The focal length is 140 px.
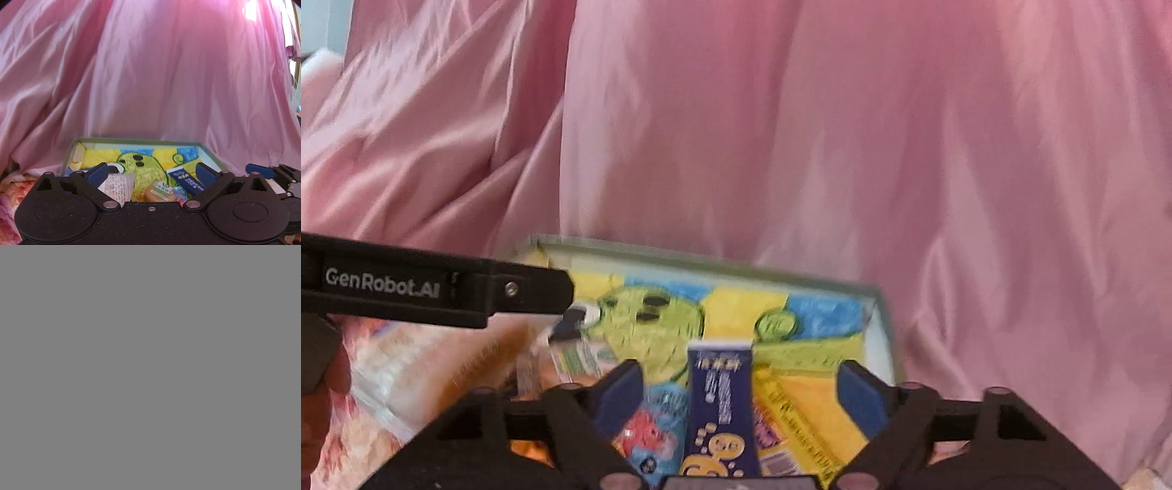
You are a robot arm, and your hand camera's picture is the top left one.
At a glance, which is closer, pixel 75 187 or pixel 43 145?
pixel 75 187

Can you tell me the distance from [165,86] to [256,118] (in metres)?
0.365

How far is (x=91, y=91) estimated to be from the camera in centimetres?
28.4

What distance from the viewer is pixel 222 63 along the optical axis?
0.397 meters

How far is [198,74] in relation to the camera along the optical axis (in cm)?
37.4

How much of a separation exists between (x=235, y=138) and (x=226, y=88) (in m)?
0.182

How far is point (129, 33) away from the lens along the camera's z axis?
231 millimetres

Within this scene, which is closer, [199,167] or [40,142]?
[199,167]

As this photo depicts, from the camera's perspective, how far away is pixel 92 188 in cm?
7.2

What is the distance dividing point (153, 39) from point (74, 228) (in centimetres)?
31.3

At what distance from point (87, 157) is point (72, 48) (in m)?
0.257

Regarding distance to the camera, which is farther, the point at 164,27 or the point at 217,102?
the point at 217,102

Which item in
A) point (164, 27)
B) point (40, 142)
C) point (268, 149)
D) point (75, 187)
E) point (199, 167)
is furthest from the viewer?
point (268, 149)

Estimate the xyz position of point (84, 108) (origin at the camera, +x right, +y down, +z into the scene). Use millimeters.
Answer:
(-157, -52, 302)

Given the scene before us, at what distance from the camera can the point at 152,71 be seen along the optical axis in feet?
0.955

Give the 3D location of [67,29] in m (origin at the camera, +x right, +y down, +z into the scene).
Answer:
(-0.222, -0.266, 0.247)

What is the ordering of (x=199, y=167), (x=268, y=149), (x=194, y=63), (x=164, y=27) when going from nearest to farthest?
1. (x=199, y=167)
2. (x=164, y=27)
3. (x=194, y=63)
4. (x=268, y=149)

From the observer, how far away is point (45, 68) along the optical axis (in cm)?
25.3

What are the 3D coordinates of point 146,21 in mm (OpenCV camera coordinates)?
(-11, -221, 223)

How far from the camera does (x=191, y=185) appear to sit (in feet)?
0.789

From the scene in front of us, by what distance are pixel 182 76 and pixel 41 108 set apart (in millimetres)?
363

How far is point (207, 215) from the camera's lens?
5.2cm

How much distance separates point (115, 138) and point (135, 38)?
0.758ft
